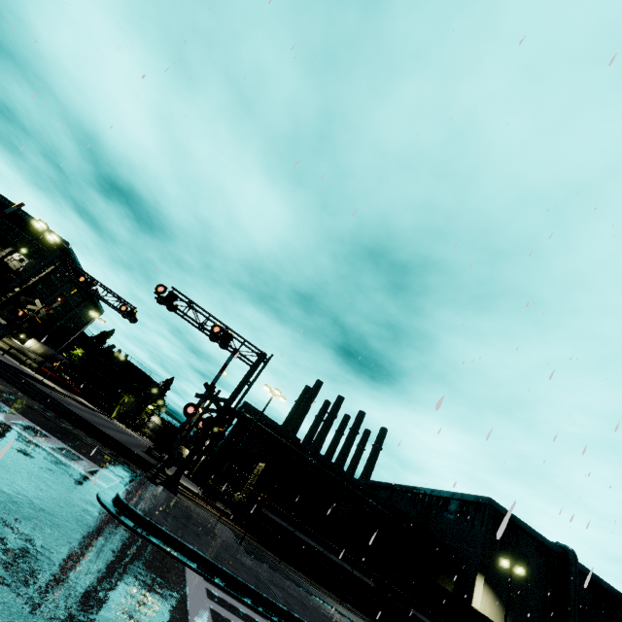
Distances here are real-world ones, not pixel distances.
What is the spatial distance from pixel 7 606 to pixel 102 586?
1694 millimetres

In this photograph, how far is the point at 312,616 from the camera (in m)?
9.33

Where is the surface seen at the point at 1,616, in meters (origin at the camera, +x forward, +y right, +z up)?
(2.82, -2.80, -2.77)

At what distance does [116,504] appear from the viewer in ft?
26.1

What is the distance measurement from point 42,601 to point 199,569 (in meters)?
5.31

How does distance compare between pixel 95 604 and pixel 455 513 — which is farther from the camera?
pixel 455 513

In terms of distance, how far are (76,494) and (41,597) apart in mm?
4791

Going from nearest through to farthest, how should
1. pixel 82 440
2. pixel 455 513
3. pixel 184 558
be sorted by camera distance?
1. pixel 184 558
2. pixel 82 440
3. pixel 455 513

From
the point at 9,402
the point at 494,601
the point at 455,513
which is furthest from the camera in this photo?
the point at 455,513

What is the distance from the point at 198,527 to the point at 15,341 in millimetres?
51615

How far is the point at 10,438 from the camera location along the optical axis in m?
8.03

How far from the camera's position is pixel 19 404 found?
535 inches

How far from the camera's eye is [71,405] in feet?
105

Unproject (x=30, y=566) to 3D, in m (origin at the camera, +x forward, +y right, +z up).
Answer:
(3.75, -3.38, -3.07)

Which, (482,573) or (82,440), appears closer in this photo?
(82,440)

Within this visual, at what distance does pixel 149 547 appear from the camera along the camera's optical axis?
6996mm

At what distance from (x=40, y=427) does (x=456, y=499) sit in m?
46.7

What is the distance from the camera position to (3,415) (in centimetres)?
989

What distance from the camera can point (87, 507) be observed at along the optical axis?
689cm

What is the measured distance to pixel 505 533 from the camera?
3725cm

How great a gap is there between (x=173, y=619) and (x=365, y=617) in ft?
63.4

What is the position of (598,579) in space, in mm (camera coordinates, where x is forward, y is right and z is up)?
(38281, 35350, -33077)

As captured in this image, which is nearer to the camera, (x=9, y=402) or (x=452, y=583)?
(x=9, y=402)
